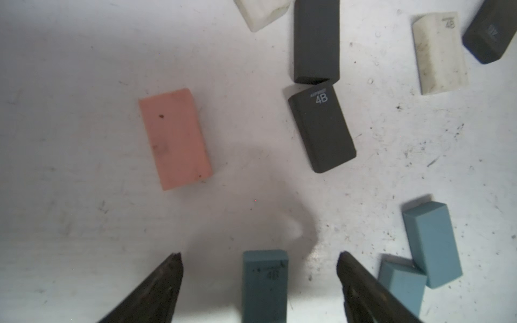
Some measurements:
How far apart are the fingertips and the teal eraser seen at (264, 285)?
1.4 cm.

